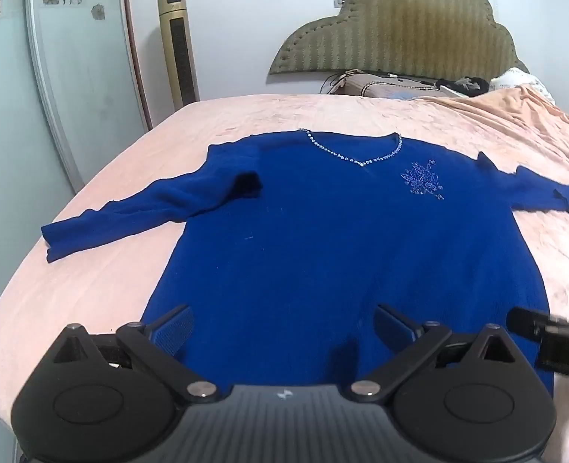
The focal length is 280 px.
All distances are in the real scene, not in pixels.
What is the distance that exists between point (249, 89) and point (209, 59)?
29.8cm

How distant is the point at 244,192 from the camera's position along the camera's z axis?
1.098 ft

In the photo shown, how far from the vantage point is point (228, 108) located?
27.26 inches

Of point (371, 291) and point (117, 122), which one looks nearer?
point (371, 291)

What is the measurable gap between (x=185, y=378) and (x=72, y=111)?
111.6 centimetres

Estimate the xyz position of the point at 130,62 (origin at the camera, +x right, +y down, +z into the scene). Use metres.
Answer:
(-0.765, -0.842, 1.040)

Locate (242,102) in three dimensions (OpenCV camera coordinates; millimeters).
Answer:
(-125, -381, 754)

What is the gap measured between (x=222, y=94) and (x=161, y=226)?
1427mm

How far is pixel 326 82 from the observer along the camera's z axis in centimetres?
141.1

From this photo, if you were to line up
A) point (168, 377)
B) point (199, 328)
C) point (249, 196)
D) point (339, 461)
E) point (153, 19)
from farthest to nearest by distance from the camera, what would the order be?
1. point (153, 19)
2. point (249, 196)
3. point (199, 328)
4. point (168, 377)
5. point (339, 461)

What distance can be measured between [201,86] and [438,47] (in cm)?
141.4

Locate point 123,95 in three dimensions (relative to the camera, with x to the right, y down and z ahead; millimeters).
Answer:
(-781, -659, 1067)

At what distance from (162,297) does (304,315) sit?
0.120m

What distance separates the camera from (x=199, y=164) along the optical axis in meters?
0.417

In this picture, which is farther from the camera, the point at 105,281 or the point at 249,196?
the point at 249,196

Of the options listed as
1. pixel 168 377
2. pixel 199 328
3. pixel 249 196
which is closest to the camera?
pixel 168 377

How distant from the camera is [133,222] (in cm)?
28.1

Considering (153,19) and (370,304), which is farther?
(153,19)

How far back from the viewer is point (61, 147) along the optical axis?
2.317ft

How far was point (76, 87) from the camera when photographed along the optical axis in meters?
0.713

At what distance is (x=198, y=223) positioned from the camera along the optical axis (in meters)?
0.294

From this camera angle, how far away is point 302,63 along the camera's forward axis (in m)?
1.328

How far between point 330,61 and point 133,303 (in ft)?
5.034
